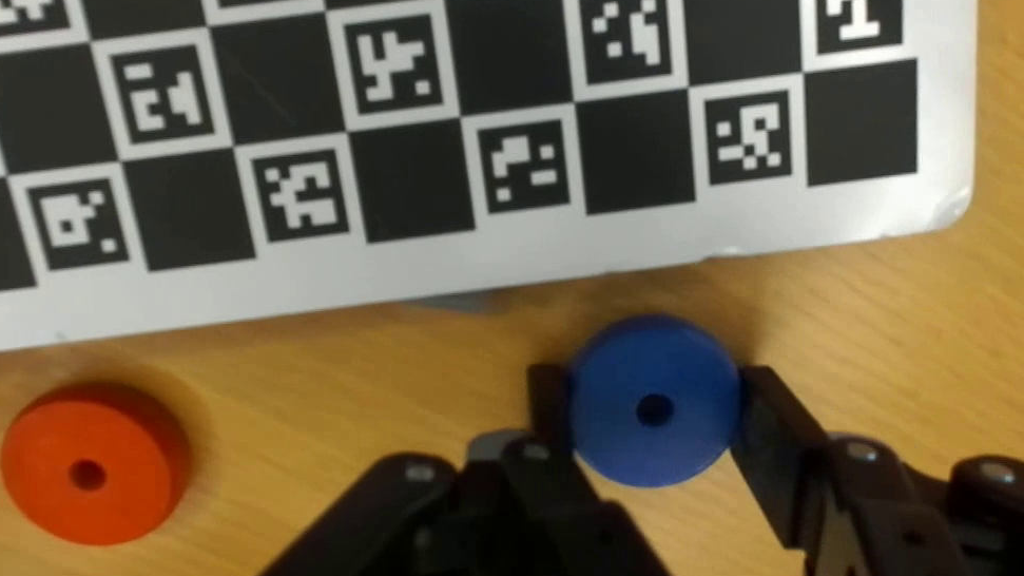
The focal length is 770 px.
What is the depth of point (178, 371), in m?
0.168
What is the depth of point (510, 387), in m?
0.172
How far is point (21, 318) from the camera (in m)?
0.141
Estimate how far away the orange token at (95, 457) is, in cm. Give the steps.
True span ≈ 3.7 cm
Edges: (95, 381), (95, 545)
Span in the image = 545 − 381 = 164 px
Distance from the camera = focal length × true span ÷ span in the image = 770 × 3.7 ÷ 164 = 17.4 cm
